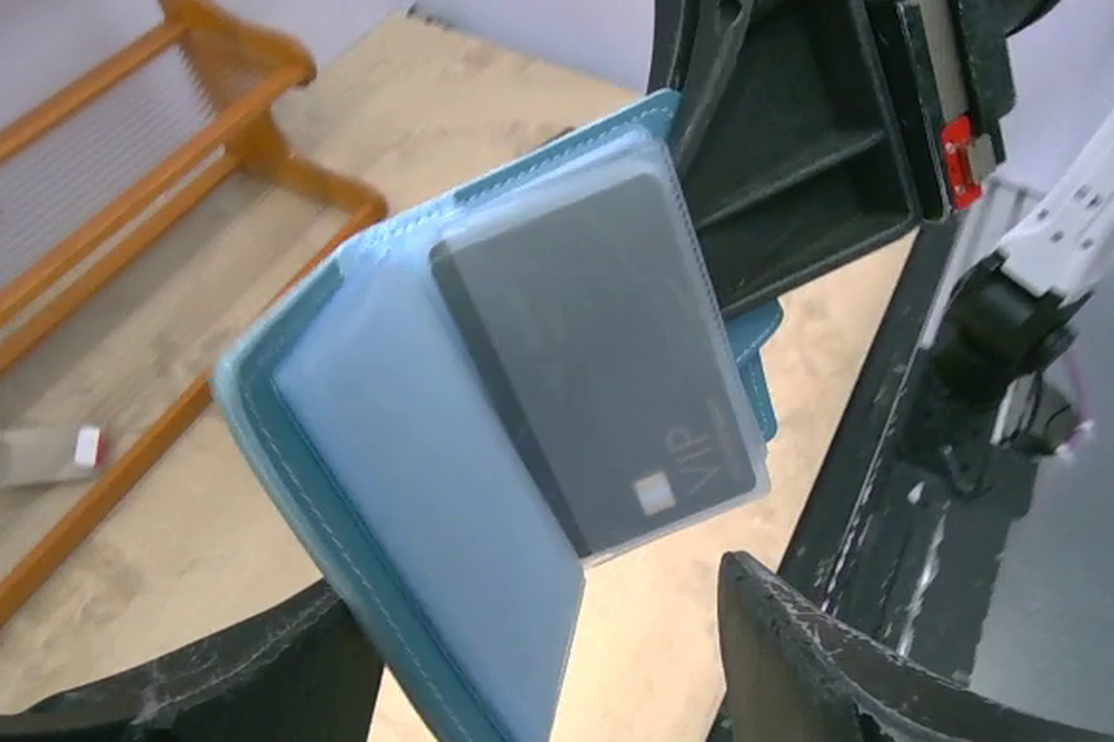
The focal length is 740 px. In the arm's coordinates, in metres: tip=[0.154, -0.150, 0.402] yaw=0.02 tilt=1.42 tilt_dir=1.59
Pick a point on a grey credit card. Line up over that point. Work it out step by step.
Grey credit card: pixel (577, 306)
Spot straight below the gripper: (561, 608)
Gap right in the picture ~ 0.002 m
Gap up in the picture ~ 0.057 m
Picture right, in the arm's axes = (cos(yaw), sin(yaw)) = (cos(0.02), sin(0.02)) = (1.000, 0.020)
Picture up, in the arm's axes = (-sin(yaw), cos(yaw)) = (-0.020, 1.000)
Move = gap right * picture right + gap up * picture up = 0.002 * (1.000, 0.020) + 0.057 * (-0.020, 1.000) = (0.001, 0.057) m
Target = tip + move = (0.154, -0.150) + (0.001, 0.057) = (0.155, -0.093) m
Length of the move = sqrt(0.001**2 + 0.057**2) = 0.057 m
Lined up already (within 0.02 m)? 0.057 >= 0.02, so no
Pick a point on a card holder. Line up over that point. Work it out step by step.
Card holder: pixel (355, 405)
Spot straight below the gripper: (561, 608)
Gap right in the picture ~ -0.032 m
Gap up in the picture ~ 0.009 m
Picture right, in the arm's axes = (cos(yaw), sin(yaw)) = (cos(0.02), sin(0.02)) = (1.000, 0.020)
Picture up, in the arm's axes = (-sin(yaw), cos(yaw)) = (-0.020, 1.000)
Move = gap right * picture right + gap up * picture up = -0.032 * (1.000, 0.020) + 0.009 * (-0.020, 1.000) = (-0.032, 0.008) m
Target = tip + move = (0.154, -0.150) + (-0.032, 0.008) = (0.122, -0.142) m
Length of the move = sqrt((-0.032)**2 + 0.008**2) = 0.033 m
Lined up already (within 0.02 m)? 0.033 >= 0.02, so no
